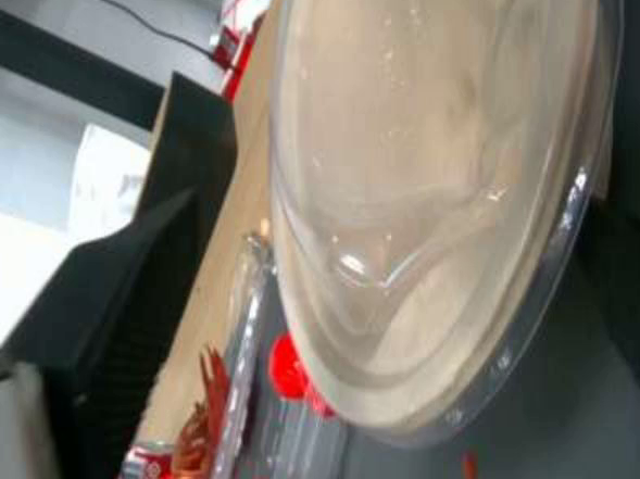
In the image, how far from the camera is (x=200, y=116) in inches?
21.17

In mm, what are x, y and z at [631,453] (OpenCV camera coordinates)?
(76, 39, 128)

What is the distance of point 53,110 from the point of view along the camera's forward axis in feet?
2.38

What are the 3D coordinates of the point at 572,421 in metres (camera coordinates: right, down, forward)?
(0.069, 0.037, 0.144)

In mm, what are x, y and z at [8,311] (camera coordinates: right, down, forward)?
(-410, 70, 716)

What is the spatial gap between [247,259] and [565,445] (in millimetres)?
286

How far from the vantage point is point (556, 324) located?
155mm

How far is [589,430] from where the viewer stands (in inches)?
5.46

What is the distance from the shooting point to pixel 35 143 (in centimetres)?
67.9

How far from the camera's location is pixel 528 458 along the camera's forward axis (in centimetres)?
15.4

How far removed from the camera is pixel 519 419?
0.525 ft

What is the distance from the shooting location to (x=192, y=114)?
53.6 centimetres

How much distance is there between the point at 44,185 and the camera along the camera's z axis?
655 mm
